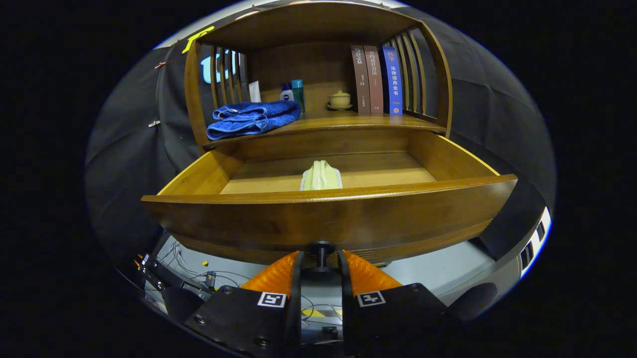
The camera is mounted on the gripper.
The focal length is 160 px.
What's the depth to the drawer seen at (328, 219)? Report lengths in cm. 12.6 cm
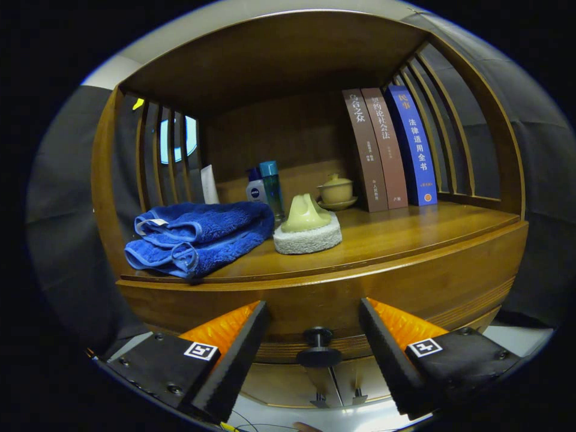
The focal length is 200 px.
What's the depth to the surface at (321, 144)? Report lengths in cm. 45.3 cm
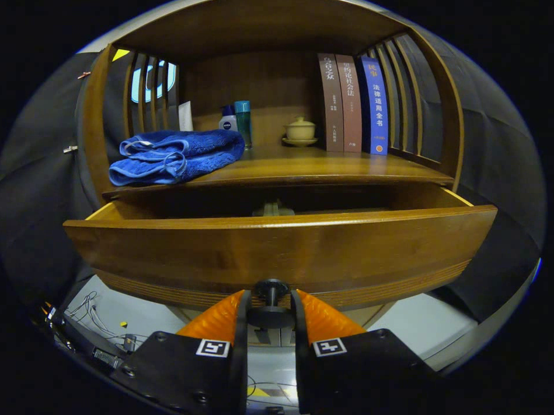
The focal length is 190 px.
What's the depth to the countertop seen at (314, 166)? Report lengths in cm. 23.5 cm
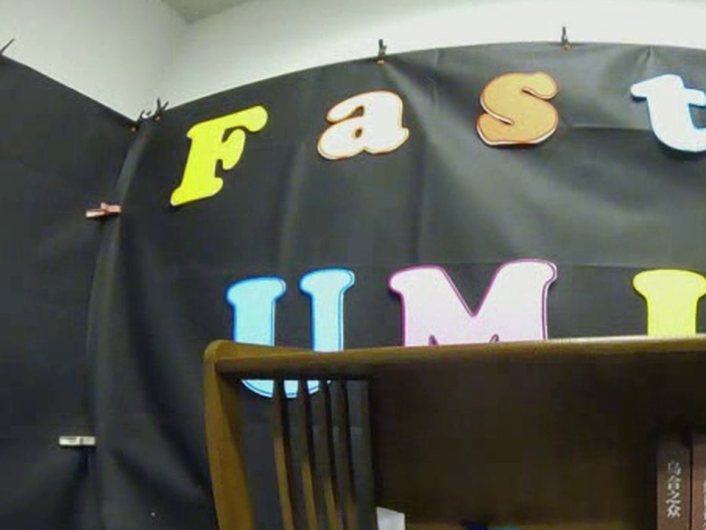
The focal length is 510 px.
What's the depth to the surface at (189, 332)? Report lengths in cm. 122.7 cm
